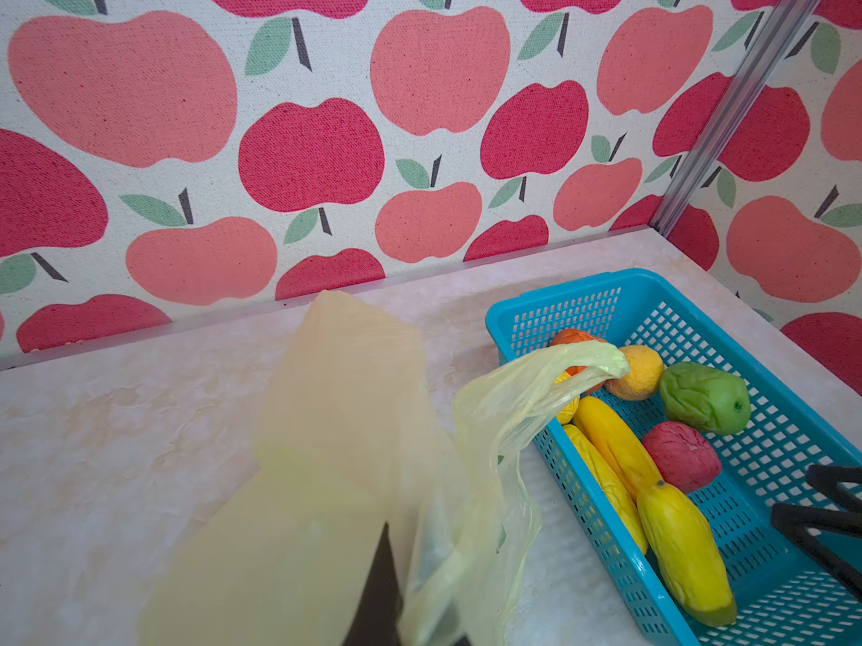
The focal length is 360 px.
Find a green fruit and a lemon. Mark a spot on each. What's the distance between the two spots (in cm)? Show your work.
Green fruit: at (703, 394), depth ~ 37.8 cm
Lemon: at (638, 385), depth ~ 43.8 cm
Difference in the image plane ~ 3.0 cm
Depth difference = 43.8 - 37.8 = 6.0 cm
Distance = sqrt(difference in the image plane**2 + depth difference**2) = sqrt(3.0**2 + 6.0**2) = 6.7 cm
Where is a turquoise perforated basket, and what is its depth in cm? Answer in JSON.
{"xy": [797, 610], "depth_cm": 29.1}
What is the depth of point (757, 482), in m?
0.395
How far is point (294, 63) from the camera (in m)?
0.398
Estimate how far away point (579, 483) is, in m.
0.308
